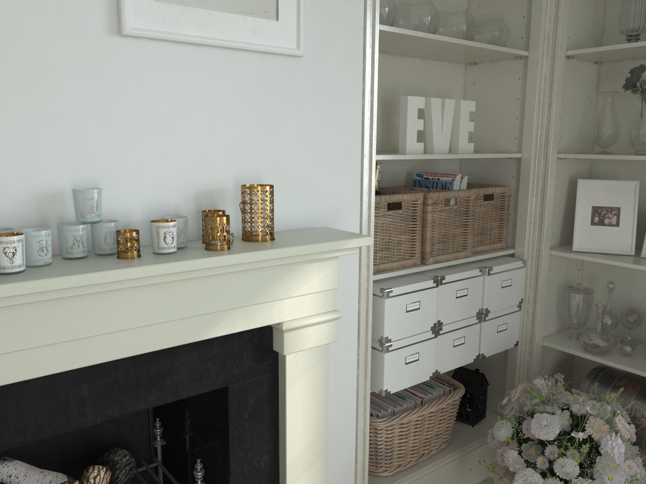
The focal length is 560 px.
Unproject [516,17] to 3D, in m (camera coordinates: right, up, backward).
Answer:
(0.80, 0.93, -2.31)

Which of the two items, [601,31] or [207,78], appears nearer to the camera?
[207,78]

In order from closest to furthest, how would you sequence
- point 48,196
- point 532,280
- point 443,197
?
point 48,196 < point 443,197 < point 532,280

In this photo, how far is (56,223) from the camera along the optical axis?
4.01 feet

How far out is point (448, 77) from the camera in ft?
8.15

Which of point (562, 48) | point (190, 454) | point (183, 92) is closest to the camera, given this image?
point (183, 92)

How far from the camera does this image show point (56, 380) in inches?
45.5

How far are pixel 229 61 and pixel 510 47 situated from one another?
1431 millimetres

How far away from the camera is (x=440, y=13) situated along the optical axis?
6.91 feet

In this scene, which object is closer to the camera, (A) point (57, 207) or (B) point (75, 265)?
(B) point (75, 265)

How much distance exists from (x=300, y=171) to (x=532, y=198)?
1212 mm

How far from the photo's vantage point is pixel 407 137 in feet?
6.69

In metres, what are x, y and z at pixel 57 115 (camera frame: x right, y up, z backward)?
(-0.57, 0.27, -1.19)

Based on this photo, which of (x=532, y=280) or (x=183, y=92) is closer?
(x=183, y=92)

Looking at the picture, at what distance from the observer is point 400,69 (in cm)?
230

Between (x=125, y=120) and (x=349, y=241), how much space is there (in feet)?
2.02

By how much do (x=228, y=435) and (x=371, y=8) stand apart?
1.28 m

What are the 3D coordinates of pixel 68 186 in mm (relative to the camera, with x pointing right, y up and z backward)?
(-558, 122, -1226)

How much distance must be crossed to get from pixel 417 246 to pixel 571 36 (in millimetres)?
1118

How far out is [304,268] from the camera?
1442mm

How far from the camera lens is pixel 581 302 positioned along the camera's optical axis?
2405 mm

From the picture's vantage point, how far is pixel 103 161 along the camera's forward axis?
1264mm

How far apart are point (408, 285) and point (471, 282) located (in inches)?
14.4
